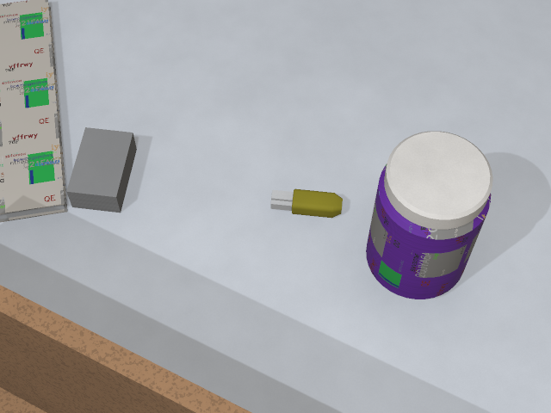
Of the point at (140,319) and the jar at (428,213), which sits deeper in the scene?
the point at (140,319)
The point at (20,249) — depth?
614 millimetres
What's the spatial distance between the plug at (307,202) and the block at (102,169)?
145 millimetres
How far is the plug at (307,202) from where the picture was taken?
619 millimetres
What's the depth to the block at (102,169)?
623 millimetres
